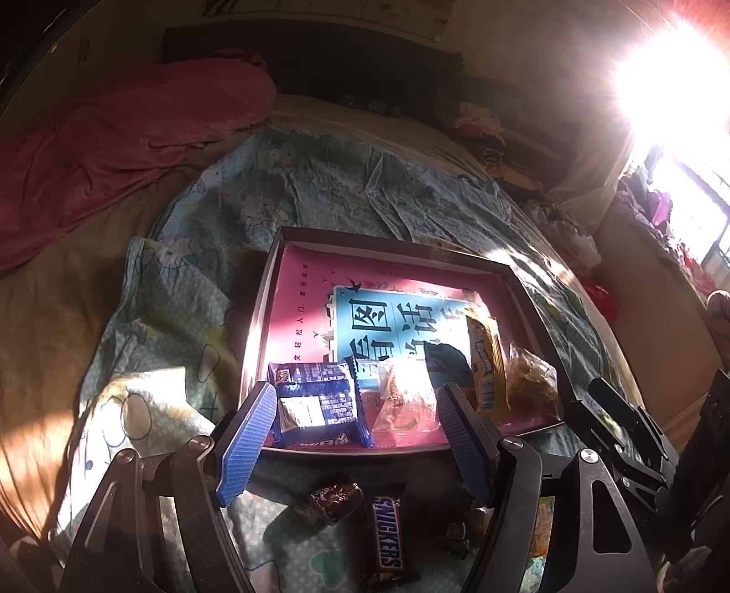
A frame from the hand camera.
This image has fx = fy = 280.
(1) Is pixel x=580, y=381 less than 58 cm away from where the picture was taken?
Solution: Yes.
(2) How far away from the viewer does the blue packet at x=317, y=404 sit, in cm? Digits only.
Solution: 17.6
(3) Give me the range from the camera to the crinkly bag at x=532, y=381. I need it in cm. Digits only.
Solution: 22.3
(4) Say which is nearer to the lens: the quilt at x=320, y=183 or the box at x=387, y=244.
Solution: box
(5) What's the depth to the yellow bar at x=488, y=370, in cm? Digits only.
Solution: 22.4
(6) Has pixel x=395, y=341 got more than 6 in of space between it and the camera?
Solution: Yes.
